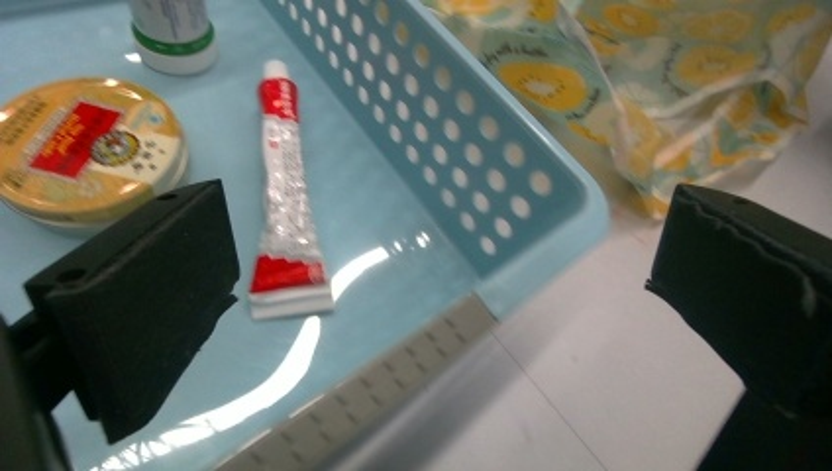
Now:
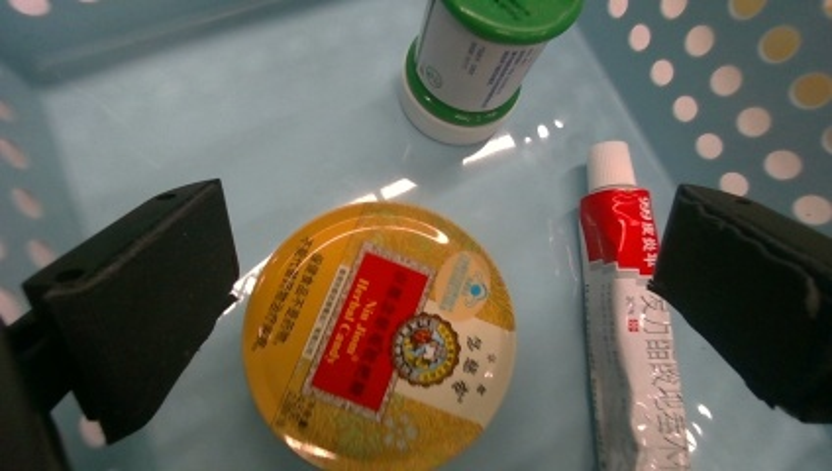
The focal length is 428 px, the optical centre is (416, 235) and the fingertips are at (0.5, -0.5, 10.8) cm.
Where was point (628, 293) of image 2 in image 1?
[271, 127]
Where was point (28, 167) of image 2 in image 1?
out of view
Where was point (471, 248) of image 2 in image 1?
[155, 100]
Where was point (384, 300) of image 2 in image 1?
[89, 124]
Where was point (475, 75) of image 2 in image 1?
[153, 10]
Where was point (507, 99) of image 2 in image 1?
[199, 35]
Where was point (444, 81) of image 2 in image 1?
[143, 21]
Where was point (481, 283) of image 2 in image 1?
[159, 116]
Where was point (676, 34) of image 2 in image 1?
out of view
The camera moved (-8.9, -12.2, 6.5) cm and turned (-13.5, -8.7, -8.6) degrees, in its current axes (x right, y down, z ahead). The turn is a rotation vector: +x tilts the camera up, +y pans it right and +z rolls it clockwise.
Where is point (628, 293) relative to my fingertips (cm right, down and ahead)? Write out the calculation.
In image 1: (271, 127)
Lens distortion: small
Without the rotation = (271, 127) rotated by (13.5, 8.7, 8.6) degrees = (356, 0)
Disparity in y = 0 - 293 = -293 px
Pixels from centre = 0 - 235 = -235 px
Depth = (focal length * move down - pixels from centre * move ahead) / disparity = (428 * (-12.2) - (-235) * 6.5) / (-293) = (-5221.6 - (-1527.5)) / (-293) = -3694.1 / (-293) = 12.6 cm
Right of the camera = (x - centre x) * depth / focal length = (628 - 416) * 12.6 / 428 = 6.2 cm
Down from the camera = (y - centre y) * depth / focal length = (293 - 235) * 12.6 / 428 = 1.7 cm
From the fingertips = (right, down, depth) - fingertips = (6.2, 1.7, 12.6) - (0.5, -0.5, 10.8) = (5.7, 2.2, 1.8) cm
Between the fingers? no
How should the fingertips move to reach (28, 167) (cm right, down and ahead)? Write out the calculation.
In image 1: out of view, so can't triangulate
Depth by eye ~ 11.8 cm
Right of the camera = (x - centre x) * depth / focal length = (28 - 416) * 11.8 / 428 = -10.7 cm
Down from the camera = (y - centre y) * depth / focal length = (167 - 235) * 11.8 / 428 = -1.9 cm
From the fingertips = (right, down, depth) - fingertips = (-10.7, -1.9, 11.8) - (0.5, -0.5, 10.8) = (-11.2, -1.4, 1.0) cm
Between the fingers? no
